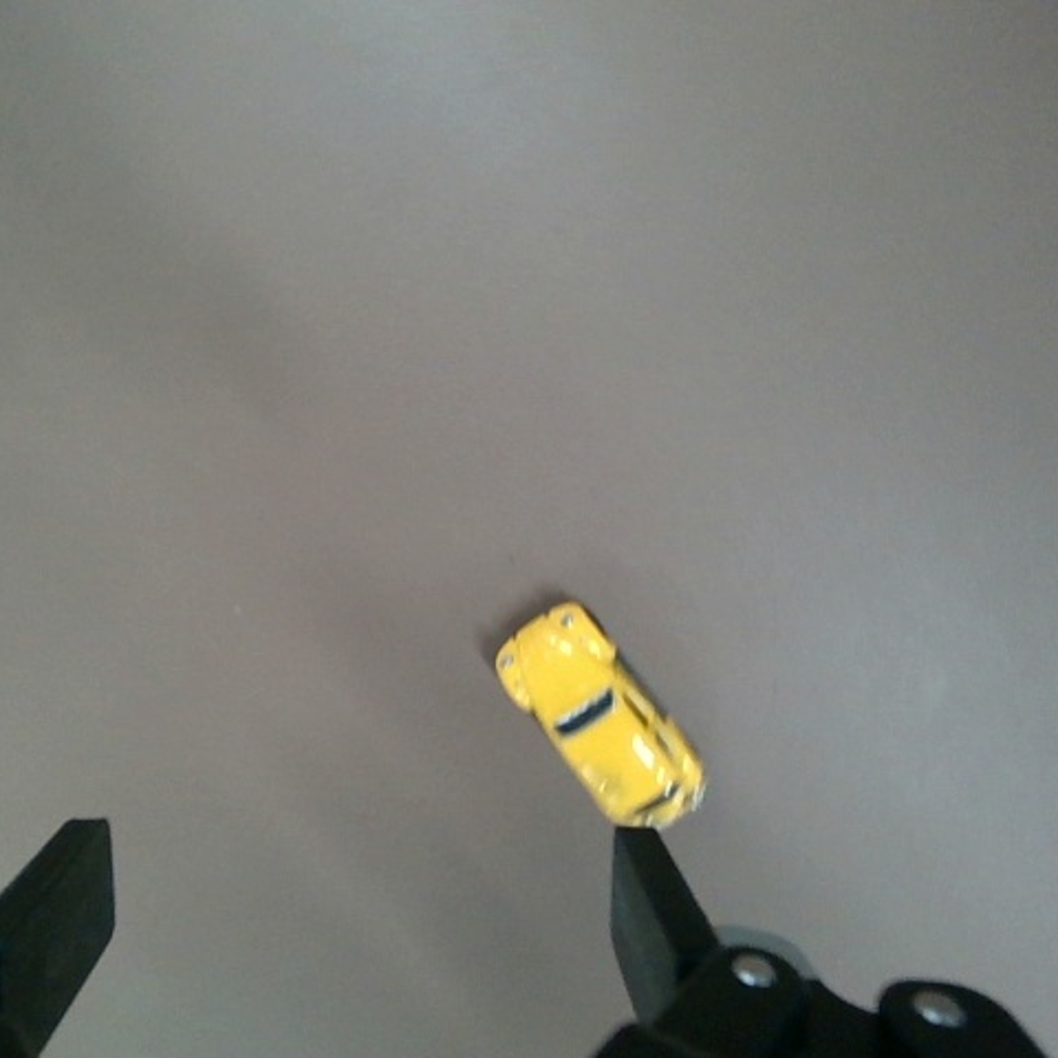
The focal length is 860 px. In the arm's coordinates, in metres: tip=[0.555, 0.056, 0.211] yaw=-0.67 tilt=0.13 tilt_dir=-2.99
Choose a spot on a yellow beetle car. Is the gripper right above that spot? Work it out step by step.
Yellow beetle car: pixel (598, 713)
Spot straight below the gripper: (441, 564)
Error right in the image ≈ 0.065 m
Error up in the image ≈ -0.055 m
Image right, in the arm's axes = (cos(yaw), sin(yaw)) = (cos(-0.67), sin(-0.67)) = (0.784, -0.621)
Image up, in the arm's axes = (-sin(yaw), cos(yaw)) = (0.621, 0.784)
Move = error right × image right + error up × image up = 0.065 × (0.784, -0.621) + (-0.055) × (0.621, 0.784) = (0.017, -0.083) m
Goal = tip + move = (0.555, 0.056) + (0.017, -0.083) = (0.572, -0.027) m
Distance to move = √(0.017² + (-0.083)²) = 0.085 m
Lined up (within 0.02 m)? 0.085 ≥ 0.02, so no
